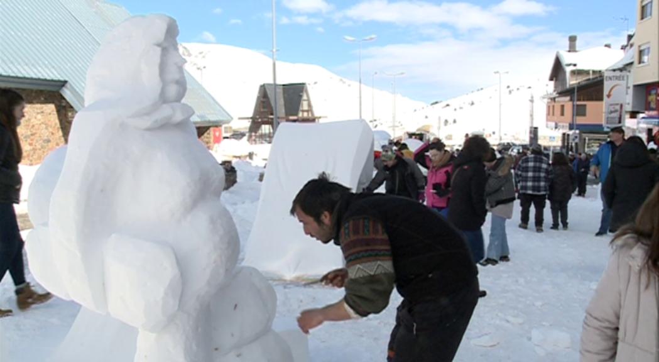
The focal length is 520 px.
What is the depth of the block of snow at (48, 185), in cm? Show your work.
Edges: (56, 148), (34, 227)
Real size ≈ 39.0 cm
Size in the image = √((56 − 34)² + (227 − 148)²) = 82 px
Depth = focal length × real size / size in the image = 520 × 39.0 / 82 = 247.3 cm
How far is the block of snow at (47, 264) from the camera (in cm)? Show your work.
Edges: (40, 225), (65, 300)
Real size ≈ 33.6 cm
Size in the image = √((65 − 40)² + (300 − 225)²) = 79 px
Depth = focal length × real size / size in the image = 520 × 33.6 / 79 = 221.2 cm
